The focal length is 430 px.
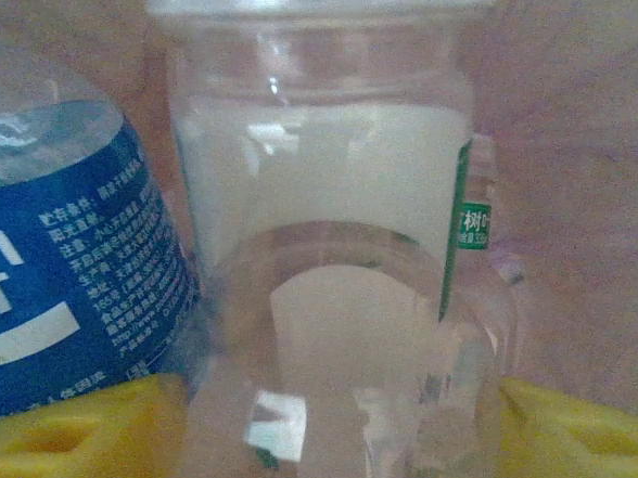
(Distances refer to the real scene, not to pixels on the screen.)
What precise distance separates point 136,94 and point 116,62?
0.02 m

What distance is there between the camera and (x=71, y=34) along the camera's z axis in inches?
9.33

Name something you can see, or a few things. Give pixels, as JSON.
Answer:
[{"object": "white-labelled bottle", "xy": [321, 189]}, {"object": "blue-labelled bottle", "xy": [77, 265]}]

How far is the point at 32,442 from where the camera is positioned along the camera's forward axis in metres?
0.07

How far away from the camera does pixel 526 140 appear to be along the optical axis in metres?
0.22

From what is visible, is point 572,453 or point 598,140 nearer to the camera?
point 572,453

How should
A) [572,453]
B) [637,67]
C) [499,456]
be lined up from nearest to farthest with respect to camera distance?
1. [572,453]
2. [499,456]
3. [637,67]

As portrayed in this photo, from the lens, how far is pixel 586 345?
22.1 centimetres

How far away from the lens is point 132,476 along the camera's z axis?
0.07 meters

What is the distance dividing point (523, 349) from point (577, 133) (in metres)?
0.12

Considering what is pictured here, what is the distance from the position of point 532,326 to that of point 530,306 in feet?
0.04

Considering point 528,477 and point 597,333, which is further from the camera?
point 597,333

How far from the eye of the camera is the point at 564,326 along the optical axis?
0.22m

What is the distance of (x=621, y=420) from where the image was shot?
2.76 inches

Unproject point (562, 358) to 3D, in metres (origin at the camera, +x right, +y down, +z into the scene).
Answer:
(0.130, 0.064, 0.224)

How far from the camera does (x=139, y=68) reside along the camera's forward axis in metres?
0.24

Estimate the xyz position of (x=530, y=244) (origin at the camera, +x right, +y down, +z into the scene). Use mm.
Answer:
(112, 3, 224)

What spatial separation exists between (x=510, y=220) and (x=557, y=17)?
10.6 cm
